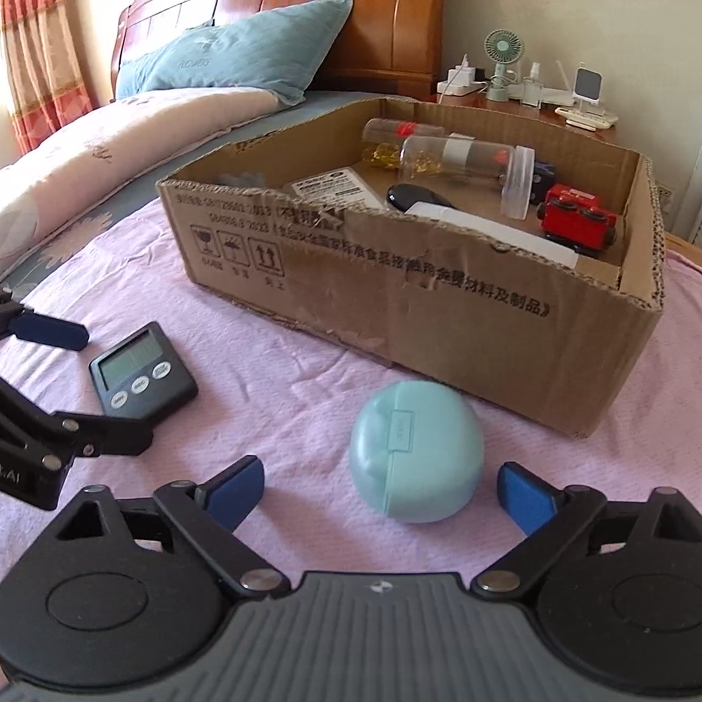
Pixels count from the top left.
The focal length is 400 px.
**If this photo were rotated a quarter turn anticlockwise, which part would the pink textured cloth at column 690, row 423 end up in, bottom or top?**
top

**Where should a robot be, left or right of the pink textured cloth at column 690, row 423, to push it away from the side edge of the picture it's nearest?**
right

